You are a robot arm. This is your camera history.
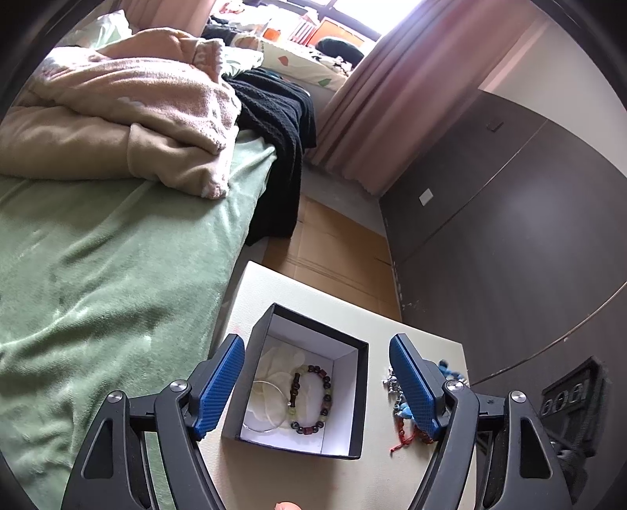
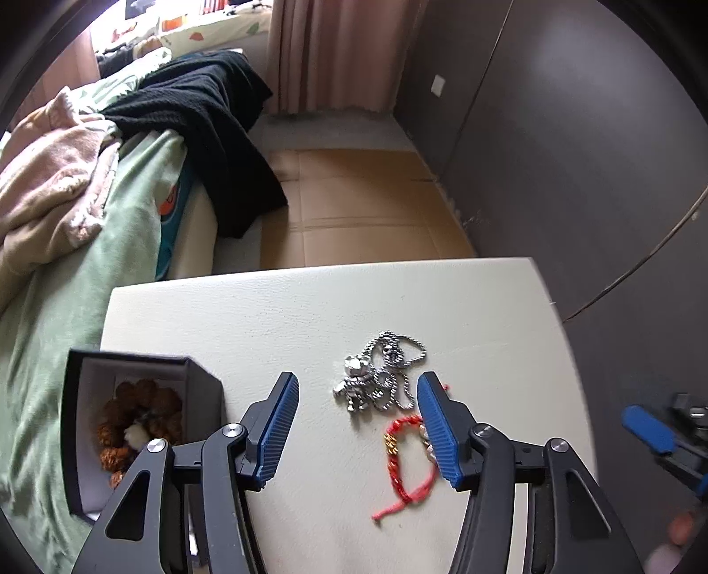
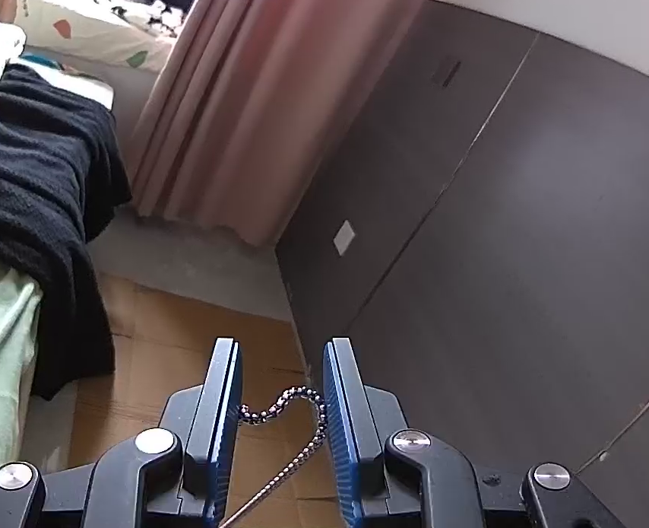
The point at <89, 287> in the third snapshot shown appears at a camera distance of 0.805 m.
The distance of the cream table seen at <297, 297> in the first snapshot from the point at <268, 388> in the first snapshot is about 0.118 m.
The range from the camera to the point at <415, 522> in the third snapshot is 0.072 m.
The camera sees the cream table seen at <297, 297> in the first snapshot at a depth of 0.290 m.
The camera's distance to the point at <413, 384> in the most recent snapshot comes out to 1.061 m.
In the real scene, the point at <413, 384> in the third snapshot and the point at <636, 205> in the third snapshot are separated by 0.629 m, point to point.
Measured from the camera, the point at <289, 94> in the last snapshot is 1.513 m away.
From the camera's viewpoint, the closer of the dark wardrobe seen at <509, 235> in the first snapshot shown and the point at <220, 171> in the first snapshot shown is the point at <220, 171> in the first snapshot shown.
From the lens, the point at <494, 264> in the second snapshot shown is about 0.248 m away.
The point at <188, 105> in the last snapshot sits 1.395 m from the camera.
